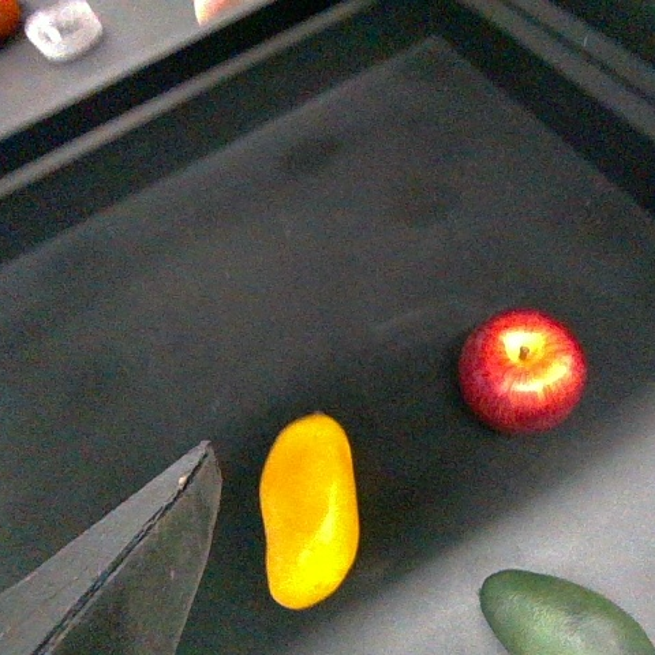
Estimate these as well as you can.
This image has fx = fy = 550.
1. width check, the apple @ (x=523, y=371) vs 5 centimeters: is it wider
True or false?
true
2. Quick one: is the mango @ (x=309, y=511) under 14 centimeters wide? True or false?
true
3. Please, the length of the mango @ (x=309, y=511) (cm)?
11.5
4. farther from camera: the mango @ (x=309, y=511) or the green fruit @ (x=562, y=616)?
mango
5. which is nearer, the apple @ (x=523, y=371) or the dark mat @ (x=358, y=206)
apple
